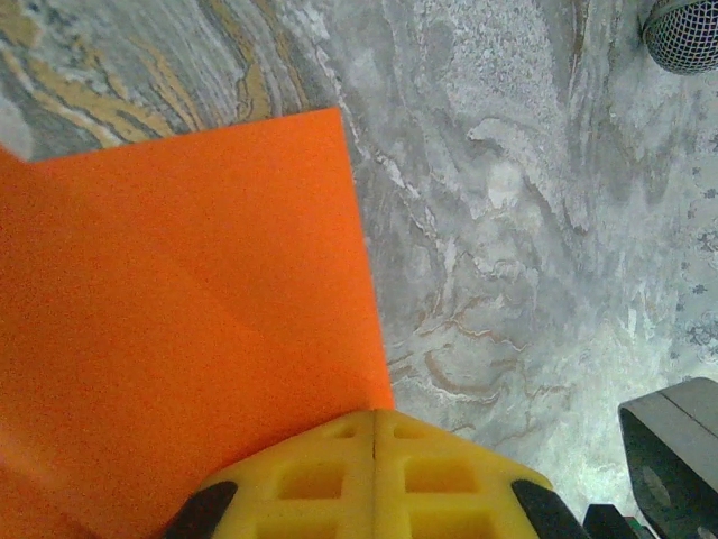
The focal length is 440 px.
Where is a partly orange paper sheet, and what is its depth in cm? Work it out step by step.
Pixel: (187, 308)
Edges: (156, 142), (202, 478)
Apparent span = sqrt((202 - 156)^2 + (478 - 142)^2) = 339 px
Real span: about 4.9 cm
Depth = focal length * real span / apparent span = 440 * 4.9 / 339 = 6.4 cm
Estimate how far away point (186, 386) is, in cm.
6.3
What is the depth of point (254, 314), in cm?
7.0
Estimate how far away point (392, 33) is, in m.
0.09
